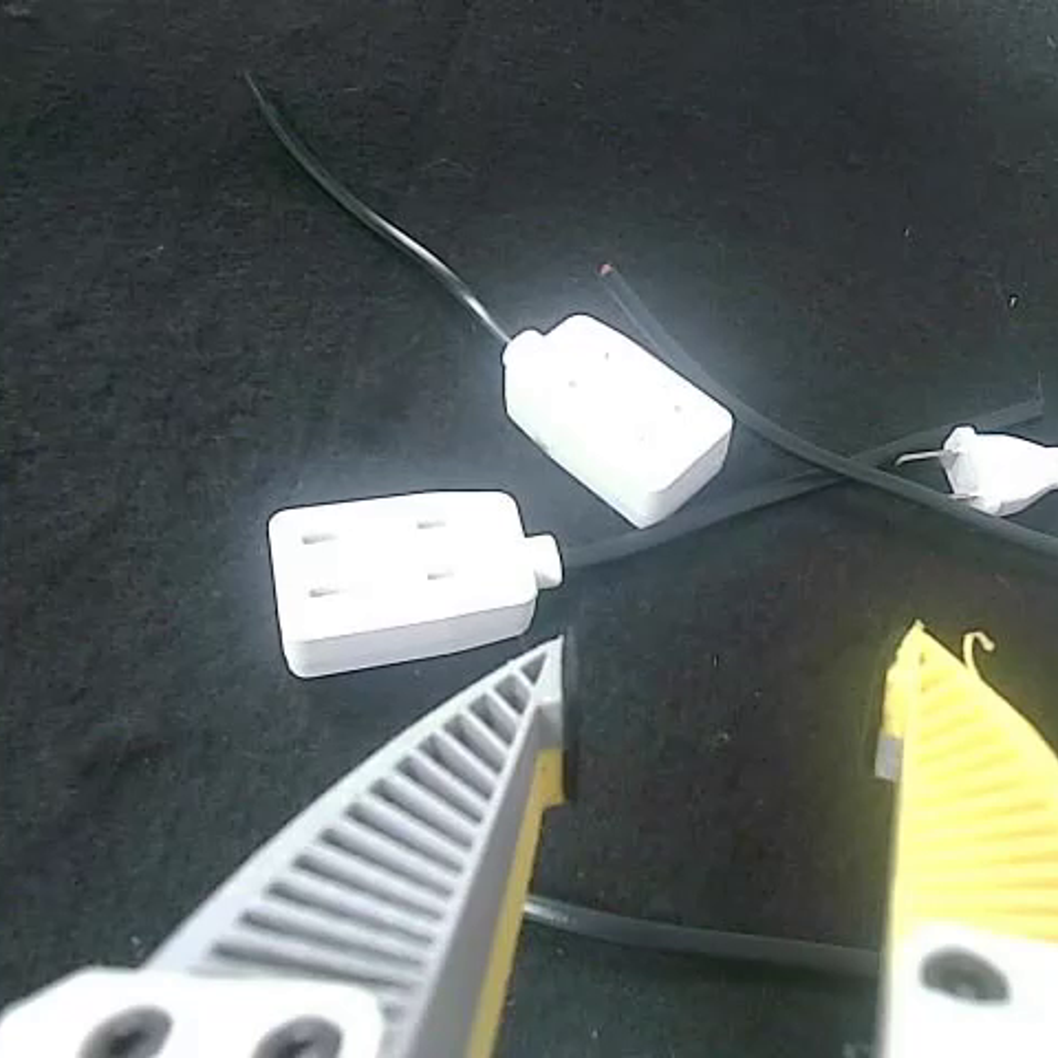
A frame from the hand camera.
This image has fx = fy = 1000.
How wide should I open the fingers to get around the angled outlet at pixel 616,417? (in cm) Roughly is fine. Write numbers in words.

Three centimetres.

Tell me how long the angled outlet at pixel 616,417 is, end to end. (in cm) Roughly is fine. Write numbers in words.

Six centimetres.

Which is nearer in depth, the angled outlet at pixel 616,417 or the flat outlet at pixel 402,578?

The flat outlet.

